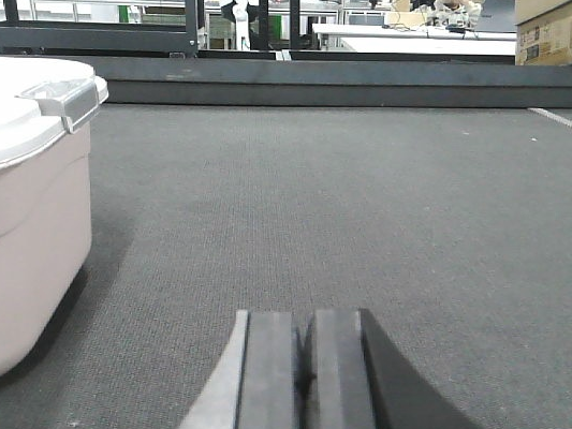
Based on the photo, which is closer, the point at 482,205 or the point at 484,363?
the point at 484,363

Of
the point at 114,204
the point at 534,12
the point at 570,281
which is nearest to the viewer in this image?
the point at 570,281

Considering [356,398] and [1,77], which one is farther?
[1,77]

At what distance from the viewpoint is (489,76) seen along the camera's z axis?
37.86 inches

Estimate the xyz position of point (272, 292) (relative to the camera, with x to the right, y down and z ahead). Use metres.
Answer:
(-0.010, 0.058, 0.396)

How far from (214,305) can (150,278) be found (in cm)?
6.5

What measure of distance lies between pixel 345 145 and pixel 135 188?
0.994 feet

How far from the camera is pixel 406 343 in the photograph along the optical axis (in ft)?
1.127

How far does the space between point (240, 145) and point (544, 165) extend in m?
0.400

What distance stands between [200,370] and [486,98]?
0.840 m

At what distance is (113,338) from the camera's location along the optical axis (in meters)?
0.344

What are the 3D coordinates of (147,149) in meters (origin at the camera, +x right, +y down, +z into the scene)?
(-0.188, -0.089, 0.729)

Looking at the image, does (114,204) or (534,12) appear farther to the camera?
(534,12)

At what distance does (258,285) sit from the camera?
0.406m

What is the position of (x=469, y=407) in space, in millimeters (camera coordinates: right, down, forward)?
(100, 105, 295)

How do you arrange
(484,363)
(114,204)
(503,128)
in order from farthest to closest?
(503,128), (114,204), (484,363)

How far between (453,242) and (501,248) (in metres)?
0.040

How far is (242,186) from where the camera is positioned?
0.601 m

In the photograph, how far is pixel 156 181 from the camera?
2.016ft

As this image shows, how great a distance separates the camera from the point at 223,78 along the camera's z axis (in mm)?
953

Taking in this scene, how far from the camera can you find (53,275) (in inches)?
13.25

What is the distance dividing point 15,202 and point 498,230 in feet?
1.332

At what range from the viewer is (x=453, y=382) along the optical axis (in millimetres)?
310
